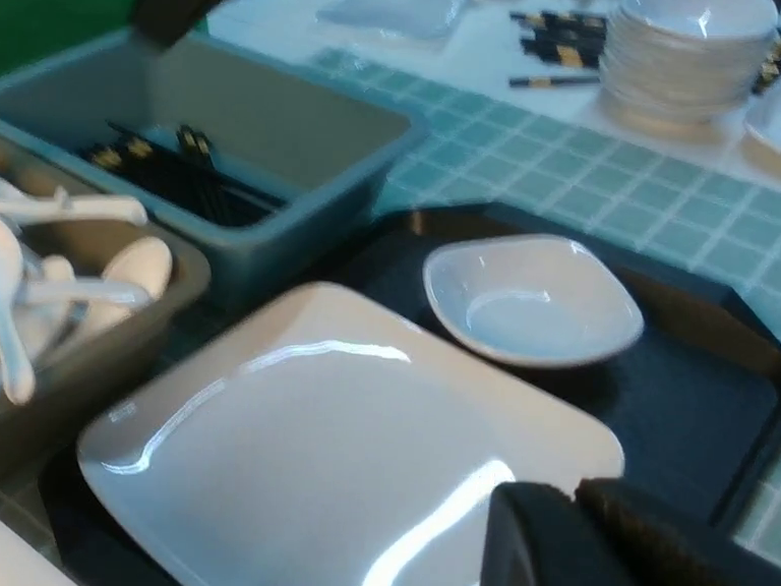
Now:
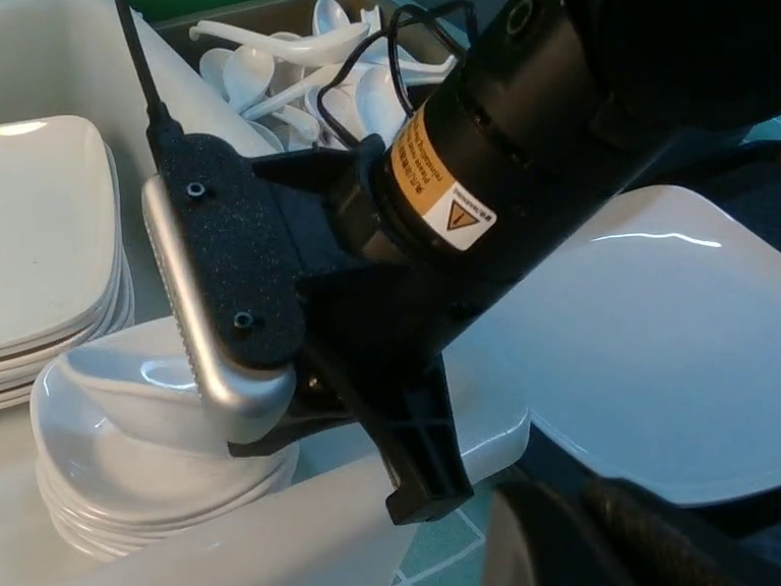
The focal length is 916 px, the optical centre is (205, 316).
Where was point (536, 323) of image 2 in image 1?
[221, 485]
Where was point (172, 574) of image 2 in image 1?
out of view
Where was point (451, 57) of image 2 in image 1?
[60, 188]
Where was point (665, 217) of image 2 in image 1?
[317, 322]
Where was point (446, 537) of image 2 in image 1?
out of view
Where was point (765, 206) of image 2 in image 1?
[407, 281]
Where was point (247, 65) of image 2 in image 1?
out of view
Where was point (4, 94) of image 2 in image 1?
out of view
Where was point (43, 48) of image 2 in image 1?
out of view
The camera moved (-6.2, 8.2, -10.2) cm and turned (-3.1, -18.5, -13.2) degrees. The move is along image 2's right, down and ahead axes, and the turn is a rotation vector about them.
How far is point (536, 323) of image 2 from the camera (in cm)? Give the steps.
Same point in image 1: (221, 485)
Lens distortion: small
With the camera's turn undone = (221, 485) rotated by (3.1, 18.5, 13.2) degrees = (489, 476)
Parallax in y = 476 - 323 = 153 px
Pixels from centre = 476 - 316 = 160 px
Depth = (focal length · move down - pixels from centre · move ahead) / parallax = (916 · 8.2 - 160 · (-10.2)) / 153 = (7511.2 - (-1632)) / 153 = 9143.2 / 153 = 59.8 cm
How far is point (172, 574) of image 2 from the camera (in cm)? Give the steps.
Same point in image 1: out of view, so can't triangulate
Depth by eye ≈ 33.1 cm
